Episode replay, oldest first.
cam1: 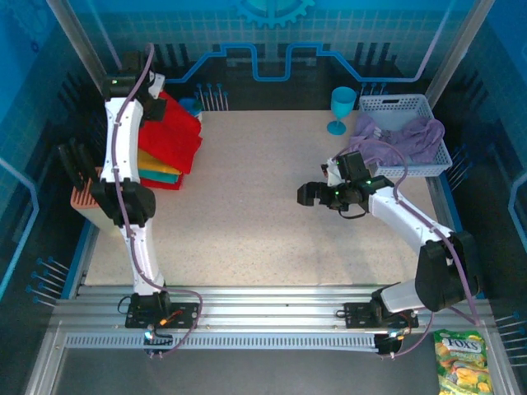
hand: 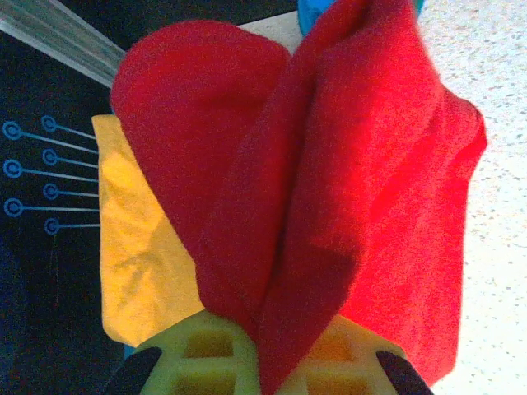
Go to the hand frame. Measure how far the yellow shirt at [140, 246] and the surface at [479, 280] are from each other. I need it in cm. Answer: Estimated: 30.9 centimeters.
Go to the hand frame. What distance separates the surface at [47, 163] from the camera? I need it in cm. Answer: The surface at [47, 163] sits about 33.7 centimeters away.
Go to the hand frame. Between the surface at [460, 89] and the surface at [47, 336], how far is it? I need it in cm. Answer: Around 47.7 centimeters, point to point.
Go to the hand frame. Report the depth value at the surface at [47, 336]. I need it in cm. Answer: About 31.3 centimeters from the camera.
